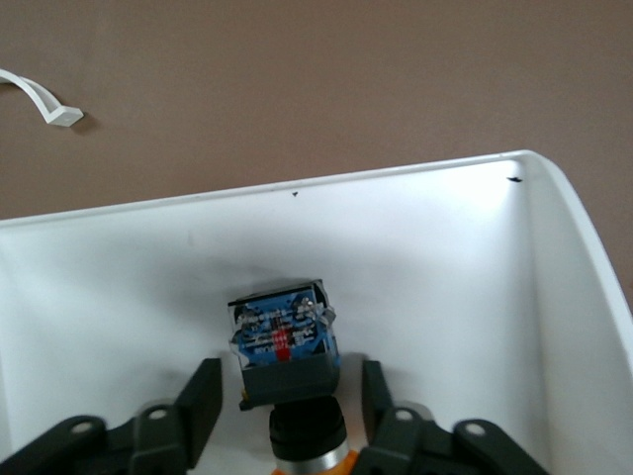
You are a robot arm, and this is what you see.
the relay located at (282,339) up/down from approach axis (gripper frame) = up: 22 mm
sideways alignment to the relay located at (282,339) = left: 4 mm
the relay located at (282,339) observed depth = 148 mm
